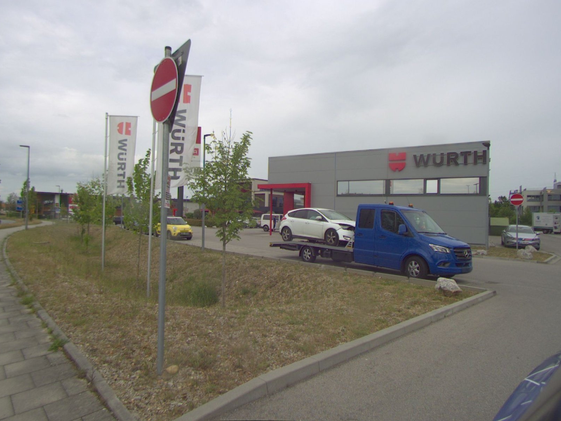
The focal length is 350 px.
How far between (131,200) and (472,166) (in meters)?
21.2

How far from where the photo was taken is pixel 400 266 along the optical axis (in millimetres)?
10980

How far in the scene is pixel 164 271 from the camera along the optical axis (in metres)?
16.5

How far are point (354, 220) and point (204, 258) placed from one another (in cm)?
723

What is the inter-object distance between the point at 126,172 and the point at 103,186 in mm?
3513

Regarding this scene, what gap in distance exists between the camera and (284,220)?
15548 mm

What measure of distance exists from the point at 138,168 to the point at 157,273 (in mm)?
5062

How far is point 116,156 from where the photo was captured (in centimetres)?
1706

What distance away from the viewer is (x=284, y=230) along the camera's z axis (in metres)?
15.4

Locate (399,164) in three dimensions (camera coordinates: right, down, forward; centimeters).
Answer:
(854, -318, 2564)

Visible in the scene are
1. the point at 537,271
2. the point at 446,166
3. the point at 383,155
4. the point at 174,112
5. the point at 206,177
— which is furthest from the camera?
the point at 383,155

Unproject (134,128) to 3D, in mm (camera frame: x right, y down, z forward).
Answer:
(-7492, -4044, 17269)

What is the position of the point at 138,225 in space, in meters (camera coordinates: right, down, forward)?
(-6.31, 0.62, 15.02)

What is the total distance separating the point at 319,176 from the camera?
94.1 feet

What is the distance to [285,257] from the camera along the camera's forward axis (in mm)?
15470

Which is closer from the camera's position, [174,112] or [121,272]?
[174,112]

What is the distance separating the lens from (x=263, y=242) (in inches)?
905

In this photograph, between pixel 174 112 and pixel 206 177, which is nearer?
pixel 174 112

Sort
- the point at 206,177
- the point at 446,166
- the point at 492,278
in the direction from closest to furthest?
the point at 206,177 < the point at 492,278 < the point at 446,166

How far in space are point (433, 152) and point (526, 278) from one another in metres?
14.9

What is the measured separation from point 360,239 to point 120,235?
25249mm

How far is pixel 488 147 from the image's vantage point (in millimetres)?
23280

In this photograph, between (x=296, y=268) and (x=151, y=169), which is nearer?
(x=151, y=169)
